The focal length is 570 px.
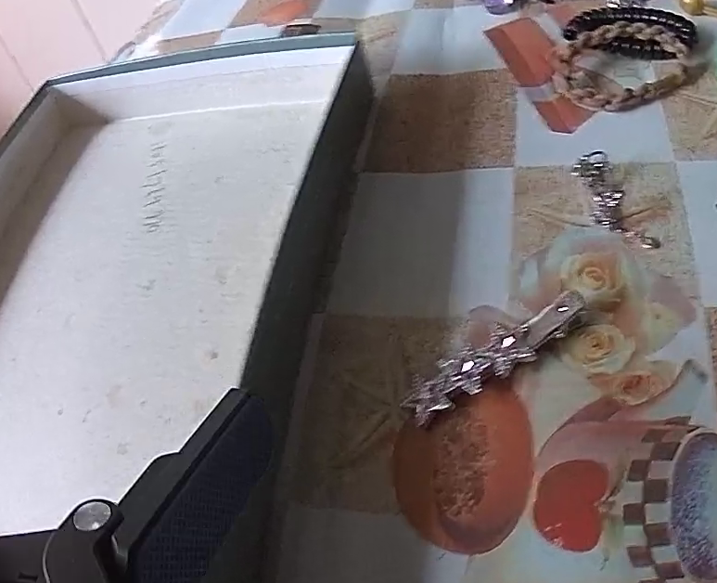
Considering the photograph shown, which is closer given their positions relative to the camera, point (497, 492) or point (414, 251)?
point (497, 492)

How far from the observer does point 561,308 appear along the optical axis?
0.546 ft

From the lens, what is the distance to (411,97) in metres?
0.257

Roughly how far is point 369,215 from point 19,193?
0.222 meters

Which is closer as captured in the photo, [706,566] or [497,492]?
[706,566]

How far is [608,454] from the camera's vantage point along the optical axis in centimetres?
14.7

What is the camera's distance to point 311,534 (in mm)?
163

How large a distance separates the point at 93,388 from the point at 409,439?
12.7cm

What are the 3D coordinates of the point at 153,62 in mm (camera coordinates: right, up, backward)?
(-118, 117, -281)

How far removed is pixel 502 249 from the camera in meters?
0.196

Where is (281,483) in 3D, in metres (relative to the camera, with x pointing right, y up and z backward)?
(-0.027, -0.060, -0.174)

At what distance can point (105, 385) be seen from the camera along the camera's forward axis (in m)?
0.207

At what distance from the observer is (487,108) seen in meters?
0.237

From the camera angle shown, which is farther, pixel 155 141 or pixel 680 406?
pixel 155 141

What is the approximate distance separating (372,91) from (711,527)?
0.742ft

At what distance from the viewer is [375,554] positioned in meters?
0.154

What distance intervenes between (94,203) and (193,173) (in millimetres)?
60
